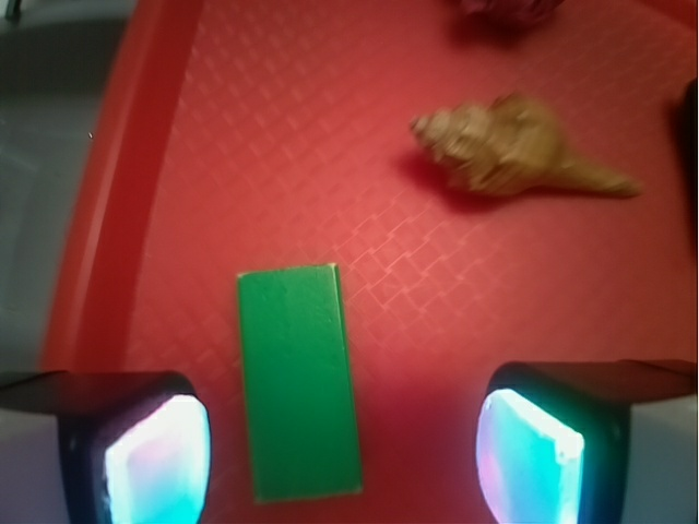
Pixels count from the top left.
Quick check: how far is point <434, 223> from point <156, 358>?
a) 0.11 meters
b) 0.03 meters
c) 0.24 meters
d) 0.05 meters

a

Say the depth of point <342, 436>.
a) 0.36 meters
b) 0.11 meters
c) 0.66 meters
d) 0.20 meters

b

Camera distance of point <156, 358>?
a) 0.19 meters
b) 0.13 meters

b

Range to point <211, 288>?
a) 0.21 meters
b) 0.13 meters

b

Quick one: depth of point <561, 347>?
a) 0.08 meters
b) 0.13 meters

b

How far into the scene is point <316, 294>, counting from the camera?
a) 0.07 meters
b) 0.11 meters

b

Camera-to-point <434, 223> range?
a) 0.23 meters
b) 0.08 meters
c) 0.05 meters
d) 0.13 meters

d

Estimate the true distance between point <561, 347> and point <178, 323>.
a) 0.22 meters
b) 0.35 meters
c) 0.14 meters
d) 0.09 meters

c

